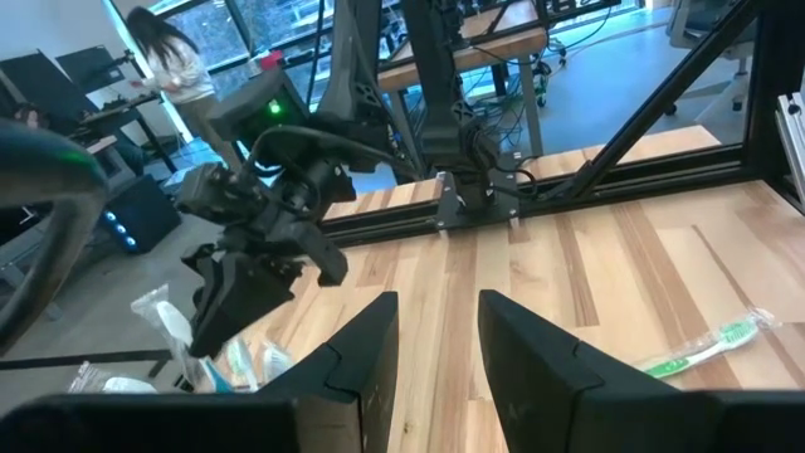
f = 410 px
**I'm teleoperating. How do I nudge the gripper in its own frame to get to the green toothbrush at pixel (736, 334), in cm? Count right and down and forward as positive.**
[+28.1, +15.2, +20.7]

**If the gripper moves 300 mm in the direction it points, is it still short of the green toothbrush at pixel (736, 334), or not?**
No.

